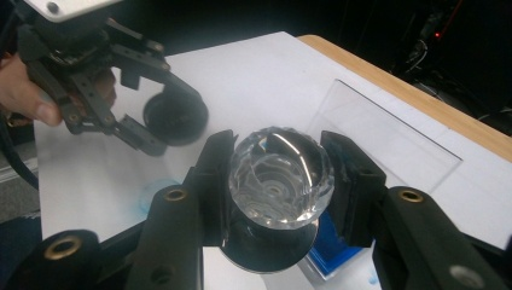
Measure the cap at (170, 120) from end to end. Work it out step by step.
Real size ≈ 5.3 cm
Edges: (152, 133), (202, 99)
Apparent size = sqrt((202 - 152)^2 + (133 - 99)^2) = 60 px
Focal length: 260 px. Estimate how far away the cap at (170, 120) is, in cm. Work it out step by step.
Depth = focal length * real size / apparent size = 260 * 5.3 / 60 = 23.0 cm
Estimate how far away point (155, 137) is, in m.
0.210
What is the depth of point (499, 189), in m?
0.303
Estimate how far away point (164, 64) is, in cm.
24.0
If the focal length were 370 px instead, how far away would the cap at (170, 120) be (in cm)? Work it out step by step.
Depth = focal length * real size / apparent size = 370 * 5.3 / 60 = 32.7 cm
